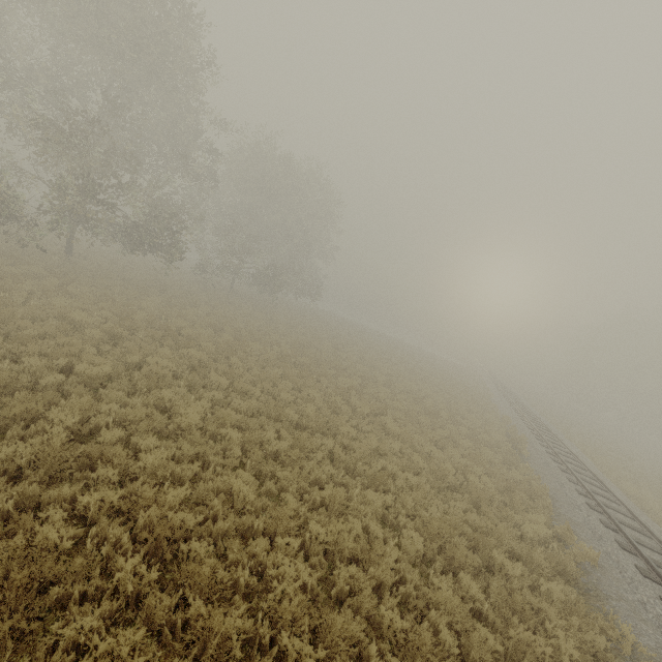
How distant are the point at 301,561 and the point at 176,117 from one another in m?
26.2

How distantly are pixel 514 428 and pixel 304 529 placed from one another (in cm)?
1756

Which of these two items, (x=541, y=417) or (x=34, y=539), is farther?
(x=541, y=417)

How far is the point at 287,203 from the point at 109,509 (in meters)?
31.4

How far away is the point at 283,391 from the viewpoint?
42.4 ft

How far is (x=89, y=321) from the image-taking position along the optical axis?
1216 centimetres

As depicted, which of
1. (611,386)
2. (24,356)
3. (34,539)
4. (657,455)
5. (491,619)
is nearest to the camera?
(34,539)

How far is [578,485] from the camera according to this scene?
1466cm

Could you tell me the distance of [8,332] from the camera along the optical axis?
33.1ft

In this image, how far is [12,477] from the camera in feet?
18.5

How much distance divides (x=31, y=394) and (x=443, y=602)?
949 centimetres

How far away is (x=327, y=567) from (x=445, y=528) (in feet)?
10.2

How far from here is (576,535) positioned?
10.4 meters

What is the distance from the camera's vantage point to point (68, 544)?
4.43 meters

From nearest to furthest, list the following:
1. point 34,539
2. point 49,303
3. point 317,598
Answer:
point 34,539 → point 317,598 → point 49,303

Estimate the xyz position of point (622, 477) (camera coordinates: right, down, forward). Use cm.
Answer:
(1774, 892, 2017)

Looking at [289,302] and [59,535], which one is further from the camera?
[289,302]

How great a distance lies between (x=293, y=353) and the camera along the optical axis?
61.2ft

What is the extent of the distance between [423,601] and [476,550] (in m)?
2.74

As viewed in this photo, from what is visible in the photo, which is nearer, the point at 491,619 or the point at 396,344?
the point at 491,619

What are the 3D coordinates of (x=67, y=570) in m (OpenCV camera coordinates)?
(-3.37, 3.07, 4.24)
